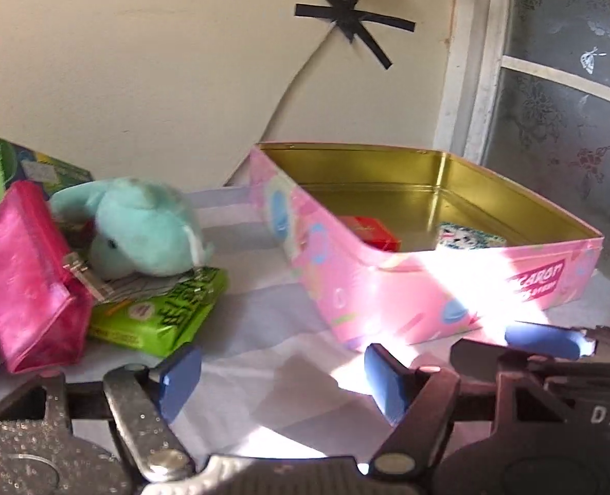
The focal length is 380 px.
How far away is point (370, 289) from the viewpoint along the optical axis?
0.703 ft

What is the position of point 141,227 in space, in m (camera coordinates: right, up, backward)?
(-0.090, 0.011, -0.200)

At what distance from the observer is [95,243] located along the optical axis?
0.22 meters

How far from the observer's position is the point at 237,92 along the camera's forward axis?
0.45 meters

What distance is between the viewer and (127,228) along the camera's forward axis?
0.20 m

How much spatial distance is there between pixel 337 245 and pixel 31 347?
18.2cm

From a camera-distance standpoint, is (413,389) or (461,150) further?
(461,150)

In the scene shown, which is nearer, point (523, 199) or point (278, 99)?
point (523, 199)

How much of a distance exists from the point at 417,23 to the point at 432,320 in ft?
1.74

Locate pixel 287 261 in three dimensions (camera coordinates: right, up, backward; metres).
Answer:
(-0.015, -0.012, -0.328)

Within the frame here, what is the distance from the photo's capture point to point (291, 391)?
201 millimetres

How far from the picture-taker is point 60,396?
7.4cm

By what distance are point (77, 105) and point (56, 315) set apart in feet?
1.01

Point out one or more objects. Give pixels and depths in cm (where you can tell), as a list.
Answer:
- pink tin (445, 290): 22.9 cm
- pink zip pouch (28, 279): 15.9 cm
- frosted glass door (599, 110)
- green box (28, 169): 22.9 cm
- green packet (161, 313): 20.6 cm
- taped cable (347, 15)

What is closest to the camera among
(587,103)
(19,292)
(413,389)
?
(413,389)

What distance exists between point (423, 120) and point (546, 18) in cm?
31.3

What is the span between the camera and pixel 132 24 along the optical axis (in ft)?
1.13

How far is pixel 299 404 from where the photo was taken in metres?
0.19
